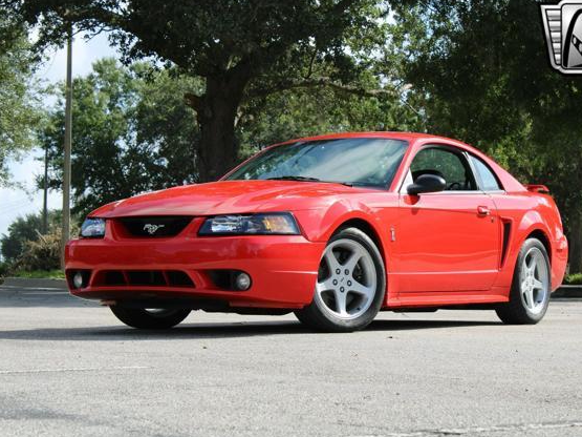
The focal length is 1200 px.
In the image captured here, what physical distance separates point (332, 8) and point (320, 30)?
3.18 metres

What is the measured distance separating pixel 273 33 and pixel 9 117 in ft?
60.8

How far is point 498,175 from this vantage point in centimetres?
1100

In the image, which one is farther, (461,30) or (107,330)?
(461,30)

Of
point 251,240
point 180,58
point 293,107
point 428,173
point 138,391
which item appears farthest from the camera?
point 293,107

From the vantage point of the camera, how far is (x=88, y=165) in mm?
68225

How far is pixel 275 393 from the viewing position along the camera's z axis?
5.65 meters

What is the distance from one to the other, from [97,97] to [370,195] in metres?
68.9

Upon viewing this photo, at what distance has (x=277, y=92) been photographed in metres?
38.1

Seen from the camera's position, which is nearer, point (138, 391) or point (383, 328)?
point (138, 391)

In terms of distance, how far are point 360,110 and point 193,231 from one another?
31.9 meters

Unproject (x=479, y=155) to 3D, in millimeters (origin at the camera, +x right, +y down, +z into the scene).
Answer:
(1713, -566, 10920)

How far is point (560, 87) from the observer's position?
29170mm

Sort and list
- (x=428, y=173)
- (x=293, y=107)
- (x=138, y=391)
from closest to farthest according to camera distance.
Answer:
(x=138, y=391)
(x=428, y=173)
(x=293, y=107)

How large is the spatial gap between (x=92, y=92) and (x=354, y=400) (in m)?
73.4

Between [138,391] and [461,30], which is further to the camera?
[461,30]

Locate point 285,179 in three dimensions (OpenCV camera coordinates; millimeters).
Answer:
(-42, -317, 9721)

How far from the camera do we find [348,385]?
6.01 metres

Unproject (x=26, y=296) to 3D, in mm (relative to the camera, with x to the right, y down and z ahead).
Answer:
(-4767, 1409, 21749)

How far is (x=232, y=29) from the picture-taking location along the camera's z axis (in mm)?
24182

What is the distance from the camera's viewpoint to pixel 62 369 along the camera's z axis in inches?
256

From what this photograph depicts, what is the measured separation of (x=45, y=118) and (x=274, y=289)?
116 ft

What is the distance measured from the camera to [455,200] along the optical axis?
10.1 metres
